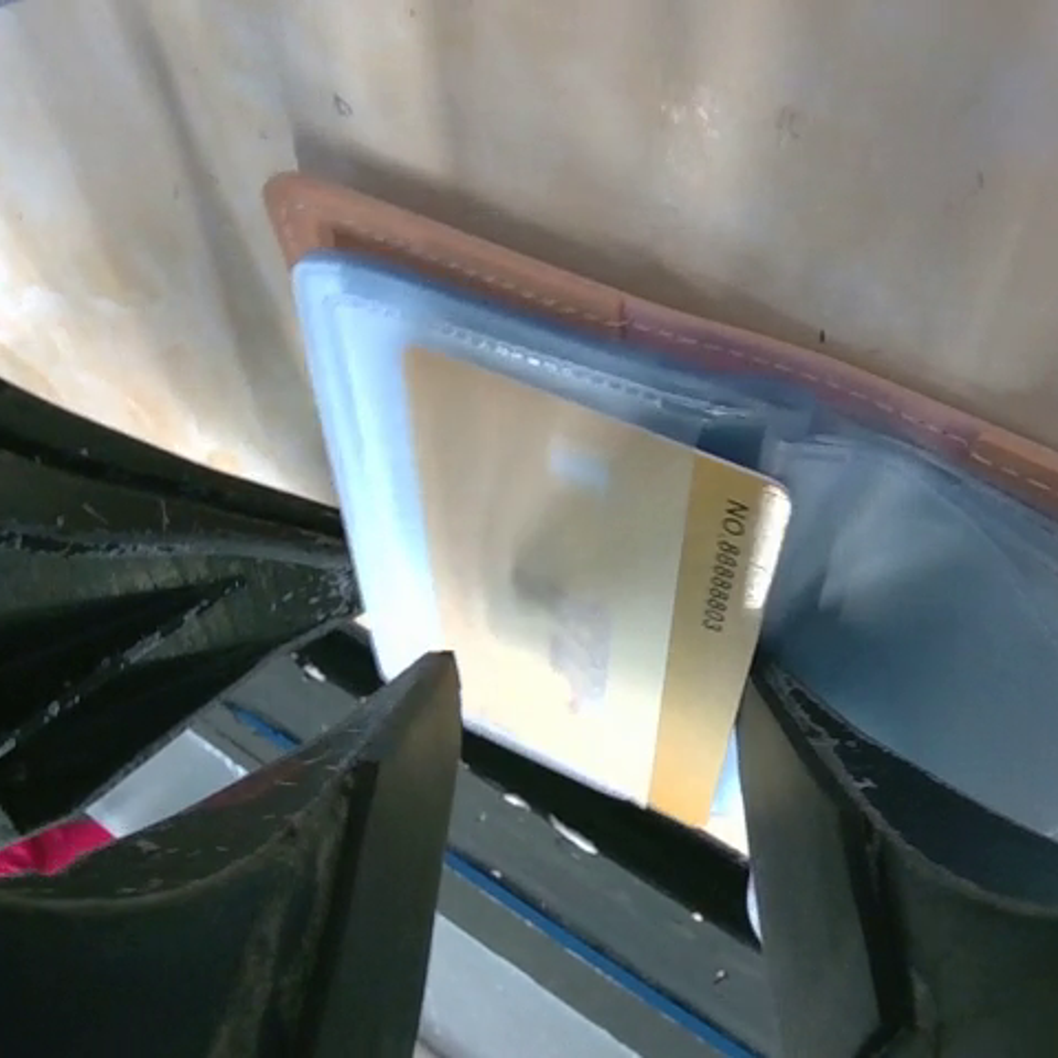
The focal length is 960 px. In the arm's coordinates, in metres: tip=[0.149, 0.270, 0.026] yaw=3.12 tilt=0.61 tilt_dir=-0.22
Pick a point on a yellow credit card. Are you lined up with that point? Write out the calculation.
Yellow credit card: at (605, 534)
Going straight down, the gripper lands at: (617, 644)
Gap right in the picture ≈ -0.002 m
Gap up in the picture ≈ 0.022 m
Picture right, in the arm's axes = (cos(yaw), sin(yaw)) = (cos(3.12), sin(3.12)) = (-1.000, 0.022)
Picture up, in the arm's axes = (-sin(yaw), cos(yaw)) = (-0.022, -1.000)
Move = gap right * picture right + gap up * picture up = -0.002 * (-1.000, 0.022) + 0.022 * (-0.022, -1.000) = (0.002, -0.022) m
New position = tip + move = (0.149, 0.270) + (0.002, -0.022) = (0.151, 0.248) m
Length of the move = sqrt(0.002^2 + (-0.022)^2) = 0.022 m
Lined up (within 0.02 m)? 0.022 >= 0.02, so no
